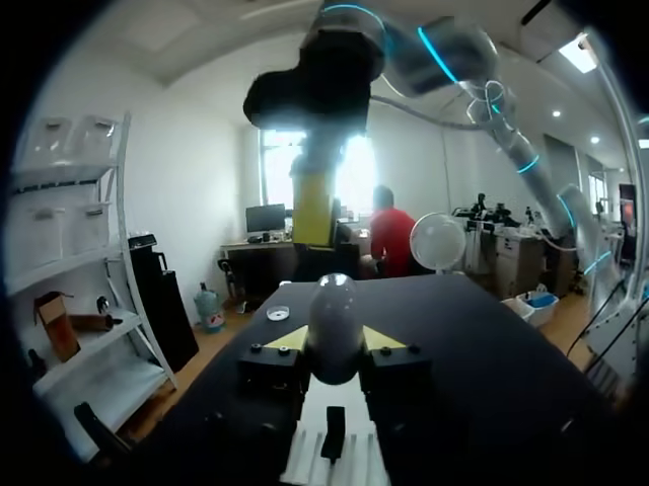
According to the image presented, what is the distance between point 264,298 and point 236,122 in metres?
2.547

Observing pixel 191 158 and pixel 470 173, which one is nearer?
pixel 191 158

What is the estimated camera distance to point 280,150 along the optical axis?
2.808 metres

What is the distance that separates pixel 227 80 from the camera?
1536 millimetres

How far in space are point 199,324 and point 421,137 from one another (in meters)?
3.637

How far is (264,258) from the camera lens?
101.41 inches

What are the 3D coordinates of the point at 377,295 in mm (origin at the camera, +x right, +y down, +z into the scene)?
(130, 142, 618)

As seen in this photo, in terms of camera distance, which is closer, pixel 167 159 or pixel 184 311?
pixel 184 311

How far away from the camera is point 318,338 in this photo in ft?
0.290

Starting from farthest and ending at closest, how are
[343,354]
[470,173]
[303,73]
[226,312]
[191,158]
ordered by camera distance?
1. [470,173]
2. [226,312]
3. [191,158]
4. [303,73]
5. [343,354]

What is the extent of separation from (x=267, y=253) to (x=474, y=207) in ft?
8.310

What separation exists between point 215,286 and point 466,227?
10.122 ft

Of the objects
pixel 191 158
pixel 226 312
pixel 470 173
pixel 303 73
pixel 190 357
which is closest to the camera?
pixel 303 73

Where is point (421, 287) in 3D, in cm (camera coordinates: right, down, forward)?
(27.8, 12.6, 63.3)

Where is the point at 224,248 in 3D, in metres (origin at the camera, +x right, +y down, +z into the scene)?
(-1.330, 0.010, 2.358)

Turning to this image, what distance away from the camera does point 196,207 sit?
6.400 feet

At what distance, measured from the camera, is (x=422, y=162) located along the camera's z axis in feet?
8.543

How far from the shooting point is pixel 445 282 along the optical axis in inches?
24.98

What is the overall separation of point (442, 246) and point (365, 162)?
1.924 meters

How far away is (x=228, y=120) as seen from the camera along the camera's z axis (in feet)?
7.752

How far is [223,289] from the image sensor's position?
2372 millimetres

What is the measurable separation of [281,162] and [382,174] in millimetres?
1438

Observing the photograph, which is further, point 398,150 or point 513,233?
point 398,150
